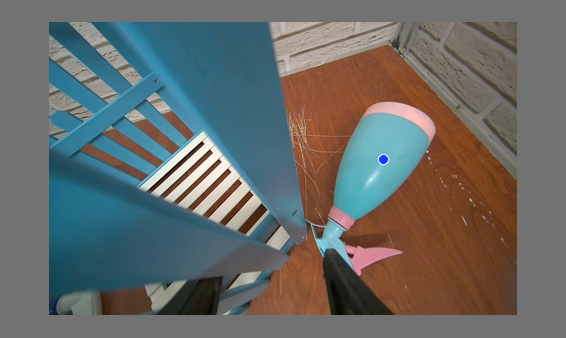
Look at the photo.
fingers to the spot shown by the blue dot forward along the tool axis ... 108 mm
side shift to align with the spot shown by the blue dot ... right by 122 mm
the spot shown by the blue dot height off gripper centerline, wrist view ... up by 11 mm
